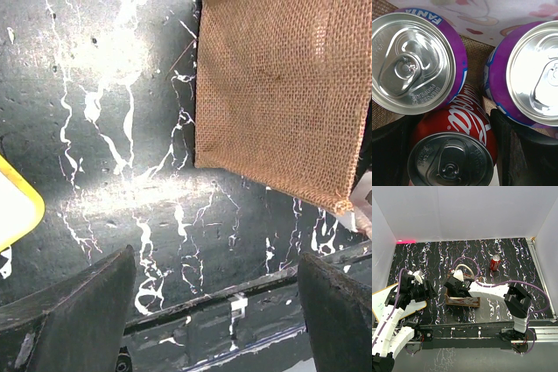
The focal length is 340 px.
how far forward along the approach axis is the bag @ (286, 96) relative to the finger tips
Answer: 10.0 centimetres.
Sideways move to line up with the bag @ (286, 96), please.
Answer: Right by 4.1 centimetres.
